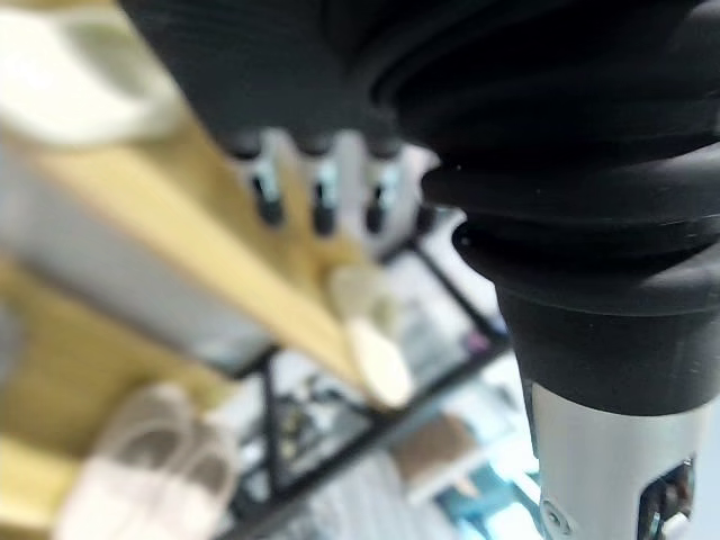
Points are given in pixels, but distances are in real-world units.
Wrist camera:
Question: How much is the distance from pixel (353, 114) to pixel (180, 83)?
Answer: 42 mm

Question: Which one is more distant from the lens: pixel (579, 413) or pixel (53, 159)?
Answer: Pixel (53, 159)

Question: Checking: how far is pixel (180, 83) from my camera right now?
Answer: 86 mm

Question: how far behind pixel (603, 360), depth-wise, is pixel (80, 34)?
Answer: 84 mm

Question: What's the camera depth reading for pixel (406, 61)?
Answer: 65 mm

